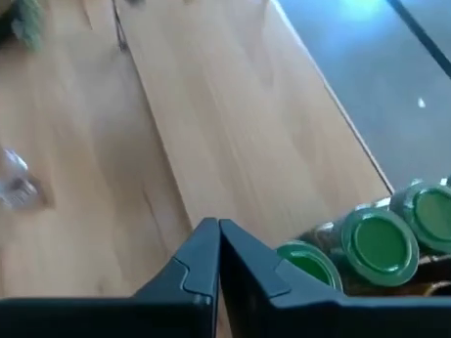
To drag the green lid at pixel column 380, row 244 toward the middle of the image, which side of it do you hold, right or left?
[A] left [B] right
A
On which side should I place a label so it stays clear of the green lid, right or left?
[A] right [B] left
B
